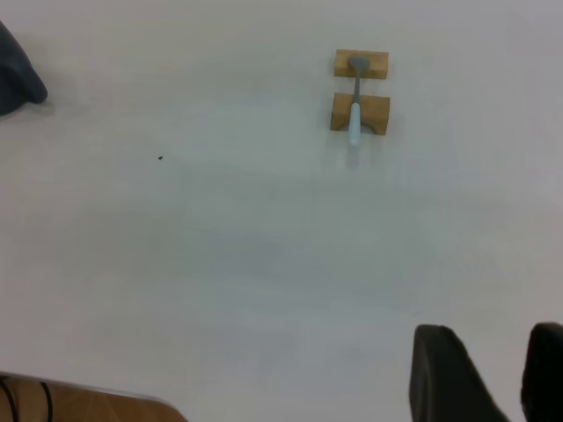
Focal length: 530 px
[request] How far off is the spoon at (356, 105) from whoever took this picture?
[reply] around 21.5 inches
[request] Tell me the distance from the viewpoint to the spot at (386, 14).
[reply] around 26.5 inches
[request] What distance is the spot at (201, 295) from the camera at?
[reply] around 19.3 inches
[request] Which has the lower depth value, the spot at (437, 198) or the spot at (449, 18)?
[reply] the spot at (437, 198)
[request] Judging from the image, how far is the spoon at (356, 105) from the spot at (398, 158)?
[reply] around 2.9 inches
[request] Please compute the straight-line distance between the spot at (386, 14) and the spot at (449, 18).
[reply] around 3.1 inches
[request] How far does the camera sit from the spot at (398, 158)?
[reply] around 22.2 inches
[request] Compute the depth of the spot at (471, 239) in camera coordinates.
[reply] around 20.3 inches
